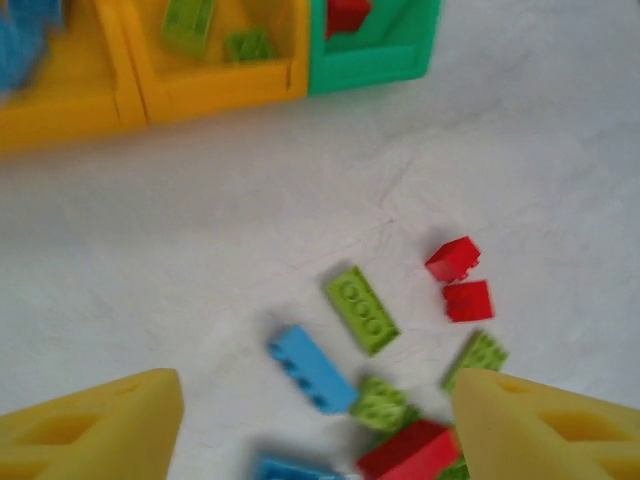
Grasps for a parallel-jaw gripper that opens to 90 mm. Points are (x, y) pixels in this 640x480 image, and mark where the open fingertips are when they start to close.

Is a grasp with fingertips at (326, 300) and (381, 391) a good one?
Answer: No

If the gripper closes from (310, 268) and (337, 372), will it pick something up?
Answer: No

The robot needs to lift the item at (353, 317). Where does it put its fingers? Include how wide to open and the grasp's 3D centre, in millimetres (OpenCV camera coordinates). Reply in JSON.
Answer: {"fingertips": [[332, 331], [382, 292]], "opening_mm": 53, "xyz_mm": [34, 55, 306]}

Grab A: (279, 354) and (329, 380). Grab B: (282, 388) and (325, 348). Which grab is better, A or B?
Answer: B

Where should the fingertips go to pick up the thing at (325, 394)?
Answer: [[281, 393], [328, 347]]

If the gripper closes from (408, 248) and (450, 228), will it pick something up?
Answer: No

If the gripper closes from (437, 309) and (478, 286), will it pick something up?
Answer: Yes

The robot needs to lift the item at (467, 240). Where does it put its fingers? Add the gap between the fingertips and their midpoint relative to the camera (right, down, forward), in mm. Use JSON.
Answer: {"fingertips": [[433, 293], [476, 272]], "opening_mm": 49, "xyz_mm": [121, 35, 335]}

